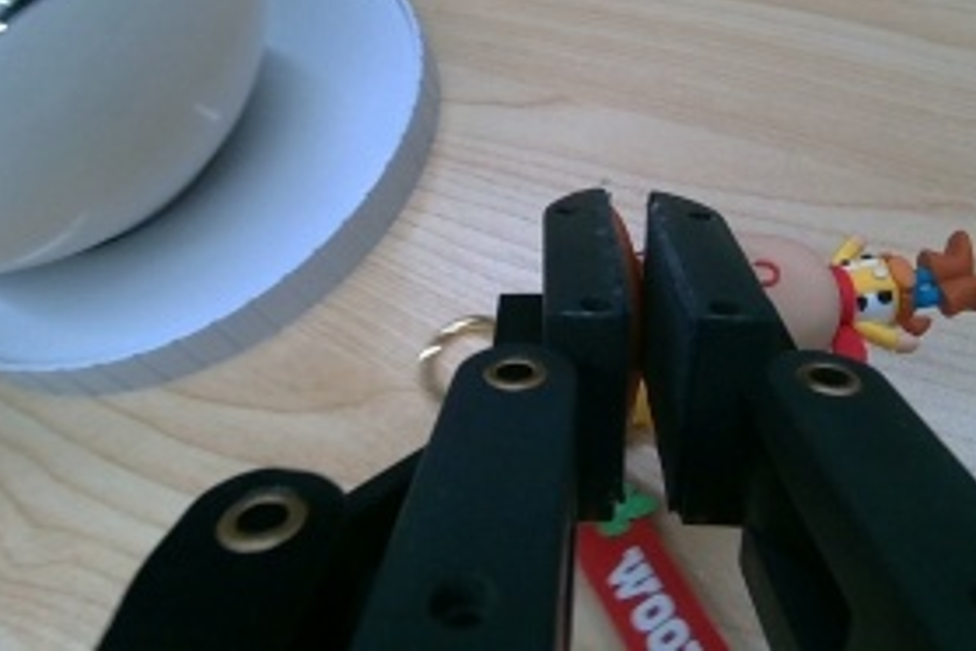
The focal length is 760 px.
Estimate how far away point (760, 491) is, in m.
0.075
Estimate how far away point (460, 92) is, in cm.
23.5
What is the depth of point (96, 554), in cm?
17.2
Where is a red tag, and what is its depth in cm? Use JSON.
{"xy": [631, 572], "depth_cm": 14.4}
